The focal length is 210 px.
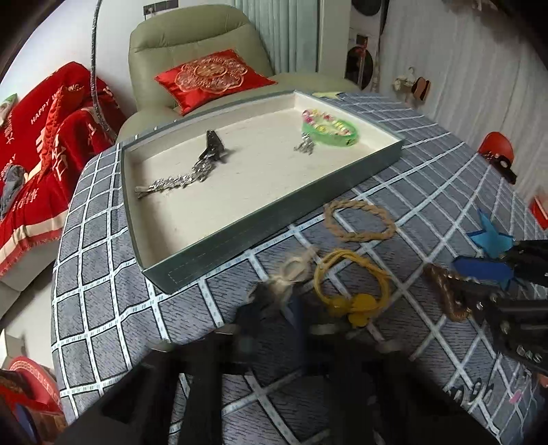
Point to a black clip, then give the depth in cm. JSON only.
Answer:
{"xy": [214, 148], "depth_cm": 20.2}

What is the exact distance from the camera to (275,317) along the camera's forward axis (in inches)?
4.81

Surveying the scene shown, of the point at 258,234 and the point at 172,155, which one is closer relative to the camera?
the point at 258,234

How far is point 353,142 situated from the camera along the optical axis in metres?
0.242

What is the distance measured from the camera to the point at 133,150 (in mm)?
213

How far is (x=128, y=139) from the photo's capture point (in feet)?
0.948

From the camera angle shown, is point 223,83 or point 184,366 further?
point 223,83

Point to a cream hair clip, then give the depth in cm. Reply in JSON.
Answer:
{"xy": [290, 270], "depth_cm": 14.1}

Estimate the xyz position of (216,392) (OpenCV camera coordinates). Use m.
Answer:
(-0.018, 0.047, 0.048)

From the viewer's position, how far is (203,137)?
0.258 m

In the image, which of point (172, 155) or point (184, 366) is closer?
point (184, 366)

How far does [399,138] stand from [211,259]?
0.244 meters

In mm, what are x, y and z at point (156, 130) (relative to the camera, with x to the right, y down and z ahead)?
(-157, -136, 220)

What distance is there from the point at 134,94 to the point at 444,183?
1238 millimetres

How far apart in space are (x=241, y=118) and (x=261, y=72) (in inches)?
39.19

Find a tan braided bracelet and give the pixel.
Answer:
[360, 220]

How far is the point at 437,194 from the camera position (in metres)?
0.194

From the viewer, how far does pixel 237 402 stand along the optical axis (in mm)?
89

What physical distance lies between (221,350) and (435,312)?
0.481 feet

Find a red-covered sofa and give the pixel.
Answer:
(30, 154)

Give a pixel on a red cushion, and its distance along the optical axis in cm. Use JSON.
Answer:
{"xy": [213, 78], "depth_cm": 64.3}

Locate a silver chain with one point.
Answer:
[171, 181]

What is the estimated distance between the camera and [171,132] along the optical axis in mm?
234
